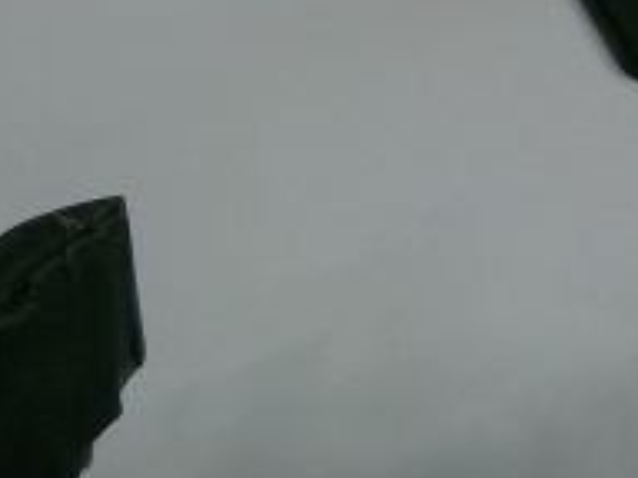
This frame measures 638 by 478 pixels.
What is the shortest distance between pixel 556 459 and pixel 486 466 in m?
0.016

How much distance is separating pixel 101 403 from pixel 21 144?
186 mm

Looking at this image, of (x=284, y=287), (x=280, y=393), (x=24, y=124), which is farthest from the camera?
(x=24, y=124)

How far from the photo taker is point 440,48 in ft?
0.853

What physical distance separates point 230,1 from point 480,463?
0.213 metres

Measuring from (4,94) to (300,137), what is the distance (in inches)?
4.39

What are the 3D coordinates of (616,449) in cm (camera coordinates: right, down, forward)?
(6.6, 4.7, 15.5)

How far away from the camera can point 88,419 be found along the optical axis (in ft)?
0.277

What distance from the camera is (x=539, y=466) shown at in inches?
6.11

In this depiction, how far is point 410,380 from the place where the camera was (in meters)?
0.174

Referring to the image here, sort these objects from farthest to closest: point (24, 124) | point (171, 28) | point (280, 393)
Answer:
1. point (171, 28)
2. point (24, 124)
3. point (280, 393)

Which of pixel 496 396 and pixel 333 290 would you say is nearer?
pixel 496 396

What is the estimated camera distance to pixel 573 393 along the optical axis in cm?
16.5

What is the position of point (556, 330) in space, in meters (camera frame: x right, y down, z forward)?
(0.060, 0.023, 0.176)

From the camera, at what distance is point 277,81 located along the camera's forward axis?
0.846ft

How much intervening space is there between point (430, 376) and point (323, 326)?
3.1 centimetres

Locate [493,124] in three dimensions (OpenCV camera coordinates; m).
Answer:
(0.057, -0.037, 0.229)

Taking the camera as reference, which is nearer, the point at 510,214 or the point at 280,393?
the point at 280,393

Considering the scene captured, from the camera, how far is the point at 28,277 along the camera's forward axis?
77mm

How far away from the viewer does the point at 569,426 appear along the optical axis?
0.524 ft

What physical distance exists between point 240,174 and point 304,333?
0.209ft

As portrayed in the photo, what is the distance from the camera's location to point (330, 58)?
0.263 meters

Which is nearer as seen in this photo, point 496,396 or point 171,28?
point 496,396
